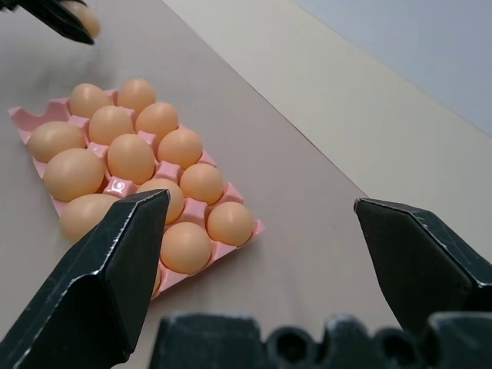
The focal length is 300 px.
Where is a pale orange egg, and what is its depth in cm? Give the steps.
Pixel: (110, 122)
Endpoints: (88, 134), (128, 115)
Span in the image = sqrt((128 - 88)^2 + (134 - 115)^2) = 44 px
Real span: about 4.2 cm
Distance from the camera = focal length * real span / span in the image = 300 * 4.2 / 44 = 28.6 cm
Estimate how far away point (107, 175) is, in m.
0.27
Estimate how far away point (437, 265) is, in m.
0.06
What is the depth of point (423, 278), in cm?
6.8
